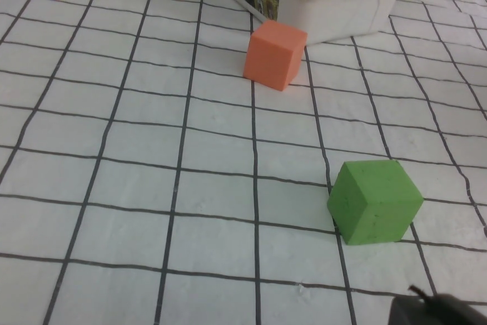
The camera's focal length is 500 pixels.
- I'm curious how wide the green cube is. Round it.
- 6 cm
- Please tell me the depth of the green cube as seen from the camera. Round it.
- 27 cm
